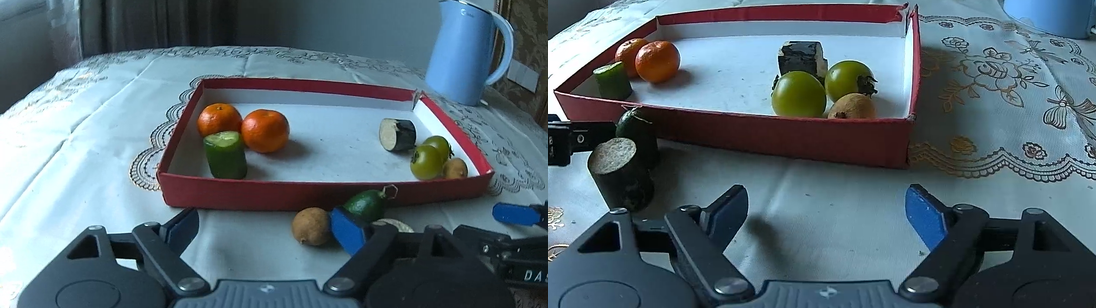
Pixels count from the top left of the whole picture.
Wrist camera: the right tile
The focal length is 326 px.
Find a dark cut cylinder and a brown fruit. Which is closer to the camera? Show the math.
Dark cut cylinder: at (620, 174), depth ≈ 14.5 cm
Brown fruit: at (852, 106), depth ≈ 18.8 cm
Comparison: 14.5 < 18.8
Closer: dark cut cylinder
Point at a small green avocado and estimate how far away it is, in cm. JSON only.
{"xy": [633, 124], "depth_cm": 17.3}
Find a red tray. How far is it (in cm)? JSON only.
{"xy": [743, 128], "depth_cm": 18.0}
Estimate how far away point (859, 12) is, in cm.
31.6
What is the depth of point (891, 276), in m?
0.127
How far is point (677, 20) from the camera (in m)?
0.361
